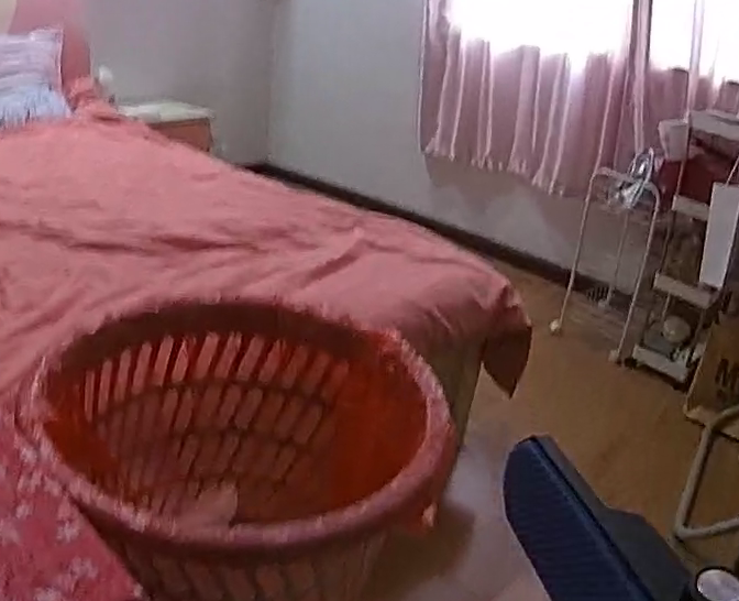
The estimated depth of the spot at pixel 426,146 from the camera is 288.5 cm.
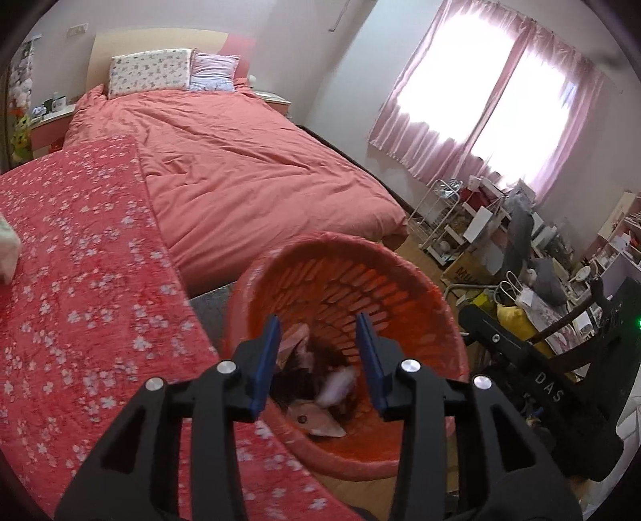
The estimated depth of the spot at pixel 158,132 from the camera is 82.0 cm.
